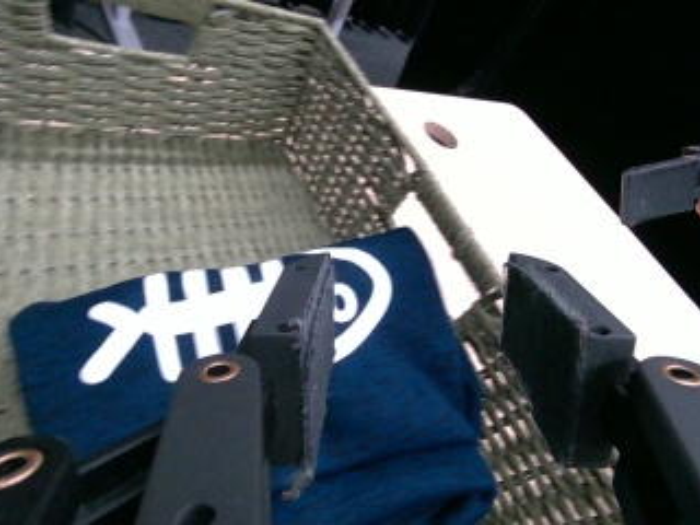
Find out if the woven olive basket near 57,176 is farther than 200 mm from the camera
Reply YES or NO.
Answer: YES
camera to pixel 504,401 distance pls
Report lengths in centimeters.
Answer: 24.8 cm
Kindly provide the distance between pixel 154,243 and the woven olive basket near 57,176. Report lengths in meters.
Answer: 0.074 m
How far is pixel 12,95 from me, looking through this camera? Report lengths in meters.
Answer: 0.305 m
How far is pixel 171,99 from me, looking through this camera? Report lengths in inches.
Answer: 13.8 in
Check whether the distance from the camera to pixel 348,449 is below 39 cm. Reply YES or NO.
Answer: YES
